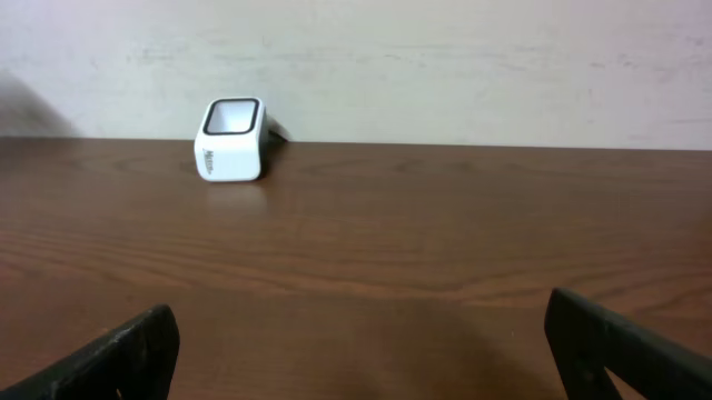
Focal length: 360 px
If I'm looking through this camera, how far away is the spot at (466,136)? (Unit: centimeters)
It's 57.9 cm away.
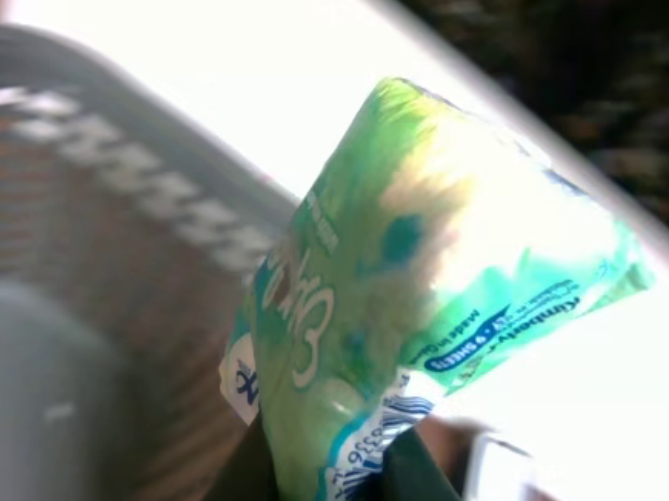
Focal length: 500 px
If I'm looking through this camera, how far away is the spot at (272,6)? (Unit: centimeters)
It's 44.7 cm away.
